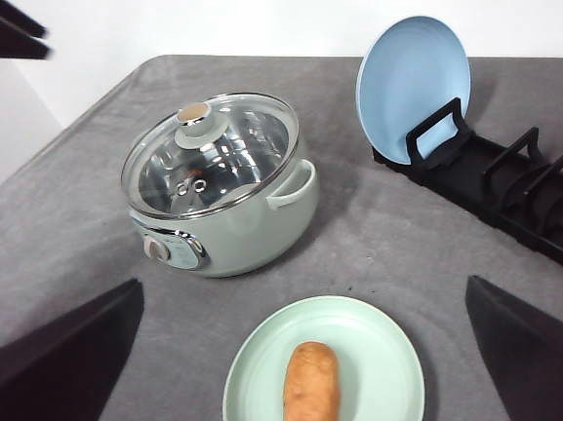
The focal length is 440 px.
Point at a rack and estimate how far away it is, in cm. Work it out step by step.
Position in the image: (512, 194)
Edges: (488, 223), (538, 137)
Span in pixels = √((538 − 488)² + (223 − 137)²) = 99 px
Actual span ≈ 12.6 cm
Depth = focal length × actual span / span in pixels = 440 × 12.6 / 99 = 56.0 cm
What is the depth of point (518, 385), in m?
0.089
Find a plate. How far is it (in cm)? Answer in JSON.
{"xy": [415, 69], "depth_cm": 63.1}
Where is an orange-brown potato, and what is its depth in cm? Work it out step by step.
Position in the image: (310, 386)
Edges: (285, 381), (338, 381)
Span in pixels = 338 − 285 = 53 px
Actual span ≈ 5.0 cm
Depth = focal length × actual span / span in pixels = 440 × 5.0 / 53 = 41.5 cm
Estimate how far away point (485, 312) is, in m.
0.102
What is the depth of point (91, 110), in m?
1.029
